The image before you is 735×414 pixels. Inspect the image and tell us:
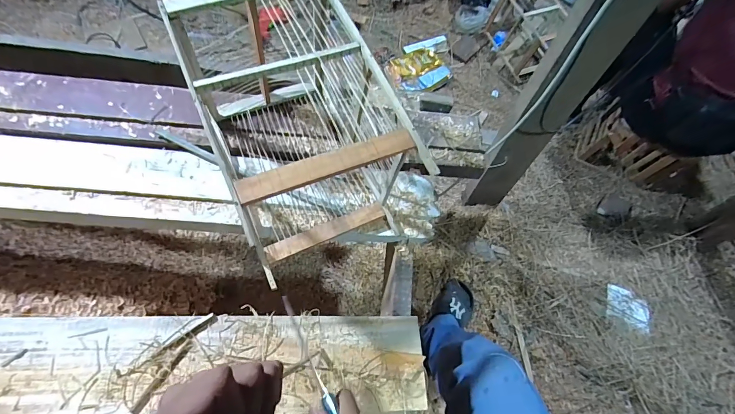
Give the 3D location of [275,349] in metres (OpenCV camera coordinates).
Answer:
(-0.116, 0.179, 0.448)

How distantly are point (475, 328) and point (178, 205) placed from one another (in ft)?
2.834

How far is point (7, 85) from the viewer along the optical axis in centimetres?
64.0

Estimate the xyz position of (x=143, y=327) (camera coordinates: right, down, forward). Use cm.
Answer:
(-28.0, 15.0, 44.6)

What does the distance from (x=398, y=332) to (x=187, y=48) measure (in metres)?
0.488

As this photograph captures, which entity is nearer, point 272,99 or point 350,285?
point 272,99

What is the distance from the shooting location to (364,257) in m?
1.044

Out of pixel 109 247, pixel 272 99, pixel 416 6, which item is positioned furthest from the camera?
pixel 416 6

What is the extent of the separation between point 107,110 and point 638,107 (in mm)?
1447

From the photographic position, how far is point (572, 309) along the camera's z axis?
3.651 ft

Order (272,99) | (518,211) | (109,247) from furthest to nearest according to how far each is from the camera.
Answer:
(518,211) → (109,247) → (272,99)

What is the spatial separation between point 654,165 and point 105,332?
5.100 feet

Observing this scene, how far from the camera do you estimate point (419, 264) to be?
1.100m

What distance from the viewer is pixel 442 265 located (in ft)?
3.652

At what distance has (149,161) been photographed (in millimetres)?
615

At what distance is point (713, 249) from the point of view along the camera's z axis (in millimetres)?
1244

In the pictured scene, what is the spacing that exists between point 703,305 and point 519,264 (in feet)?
2.145

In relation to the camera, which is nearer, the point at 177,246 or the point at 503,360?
the point at 503,360

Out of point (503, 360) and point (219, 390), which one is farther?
point (503, 360)

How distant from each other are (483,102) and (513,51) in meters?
0.344

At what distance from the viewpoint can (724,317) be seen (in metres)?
1.189

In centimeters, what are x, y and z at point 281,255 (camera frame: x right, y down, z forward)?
(-13.4, 7.5, 55.6)

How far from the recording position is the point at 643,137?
121.3cm
